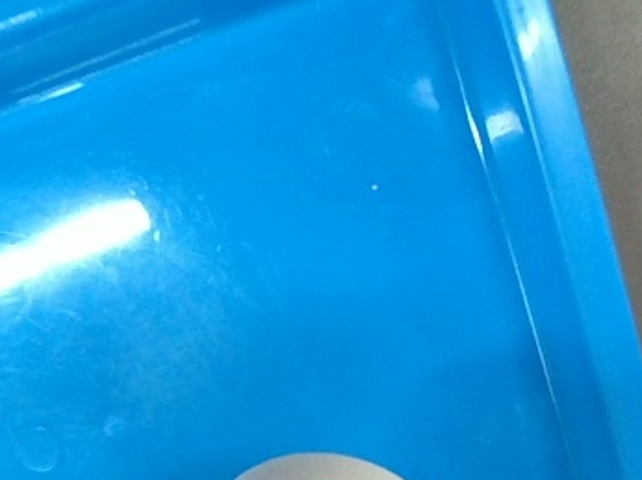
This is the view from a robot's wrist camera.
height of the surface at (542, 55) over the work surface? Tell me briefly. Its height is 3.1 cm.
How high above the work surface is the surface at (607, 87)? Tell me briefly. It's 0.0 cm up.
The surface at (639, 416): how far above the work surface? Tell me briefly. Its height is 3.1 cm.
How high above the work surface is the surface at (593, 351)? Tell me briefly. It's 3.1 cm up.
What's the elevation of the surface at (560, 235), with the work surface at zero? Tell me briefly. Its height is 3.1 cm.
